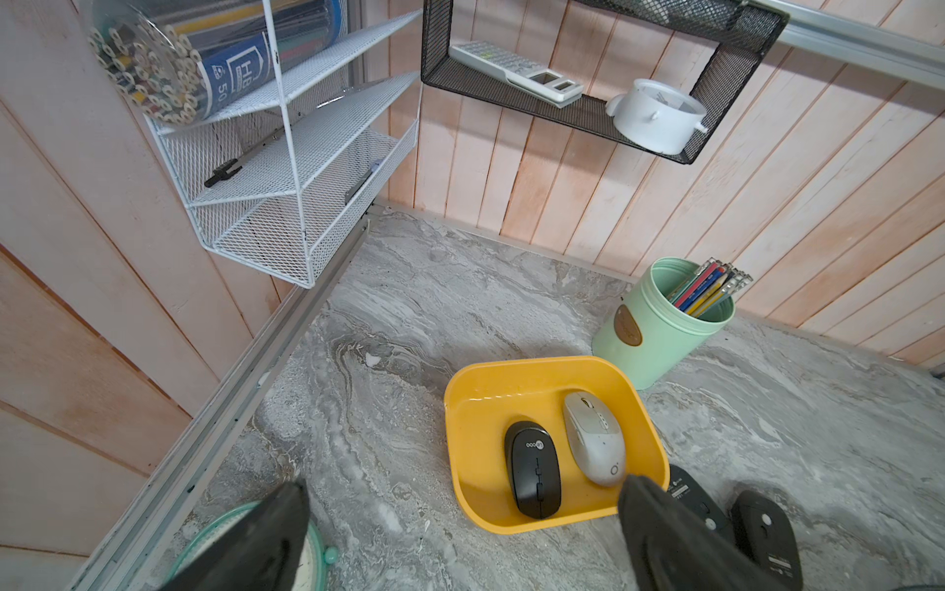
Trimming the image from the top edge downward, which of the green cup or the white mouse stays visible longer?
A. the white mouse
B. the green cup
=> A
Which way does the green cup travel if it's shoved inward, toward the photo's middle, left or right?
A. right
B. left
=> B
